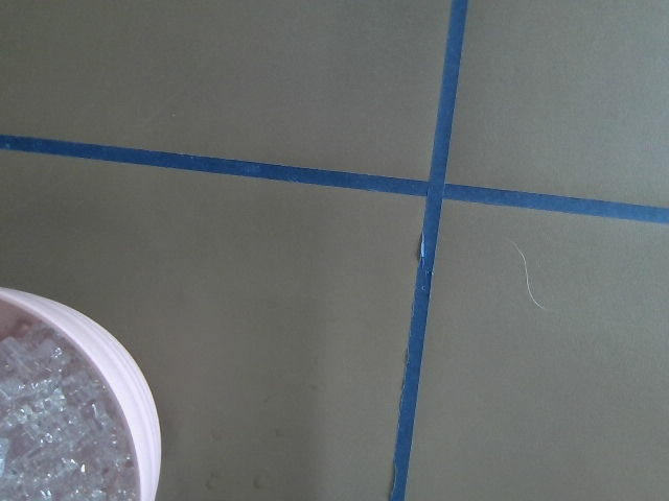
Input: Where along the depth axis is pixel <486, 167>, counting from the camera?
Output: Maybe 31.5 cm.
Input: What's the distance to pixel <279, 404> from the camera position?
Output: Looks like 32.2 cm.
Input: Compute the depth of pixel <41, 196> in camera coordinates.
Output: Looks like 32.7 cm.
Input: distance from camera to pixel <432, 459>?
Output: Estimated at 31.9 cm.
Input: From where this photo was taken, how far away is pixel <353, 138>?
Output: The depth is 31.8 cm.
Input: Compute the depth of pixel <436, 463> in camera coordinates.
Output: The depth is 31.9 cm.
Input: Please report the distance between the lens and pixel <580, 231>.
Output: Estimated at 31.3 cm.
